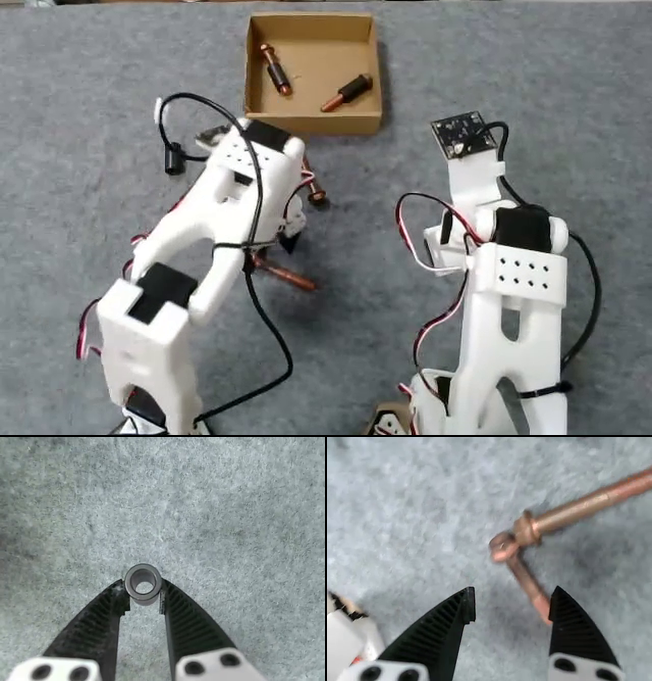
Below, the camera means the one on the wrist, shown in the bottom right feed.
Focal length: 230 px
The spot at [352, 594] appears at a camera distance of 0.209 meters.
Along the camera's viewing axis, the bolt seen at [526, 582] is 0.149 meters out.
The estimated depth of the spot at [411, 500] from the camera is 0.142 meters.
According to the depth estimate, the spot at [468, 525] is 0.141 meters from the camera.
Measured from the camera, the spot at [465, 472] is 0.124 meters away.
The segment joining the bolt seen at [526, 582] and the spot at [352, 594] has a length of 0.158 meters.
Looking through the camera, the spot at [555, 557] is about 0.140 meters away.
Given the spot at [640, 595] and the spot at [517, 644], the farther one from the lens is the spot at [517, 644].
